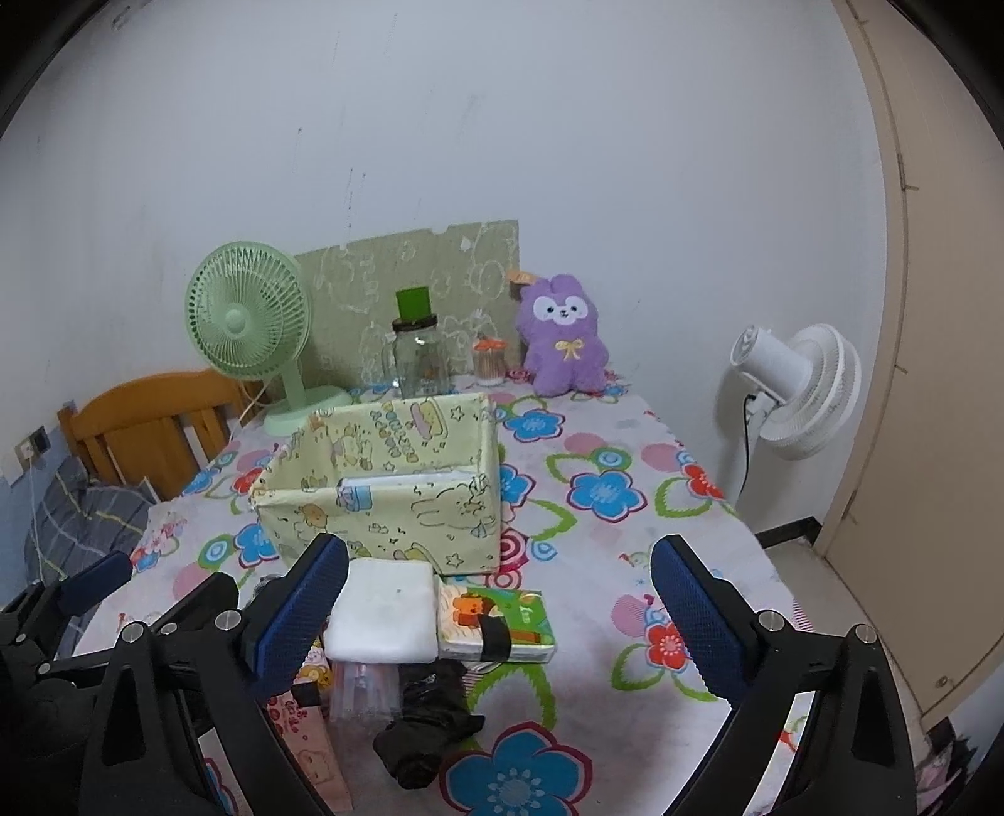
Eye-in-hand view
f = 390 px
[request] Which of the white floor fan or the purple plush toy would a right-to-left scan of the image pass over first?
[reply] the white floor fan
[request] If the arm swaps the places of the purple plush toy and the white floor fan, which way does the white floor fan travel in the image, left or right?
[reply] left
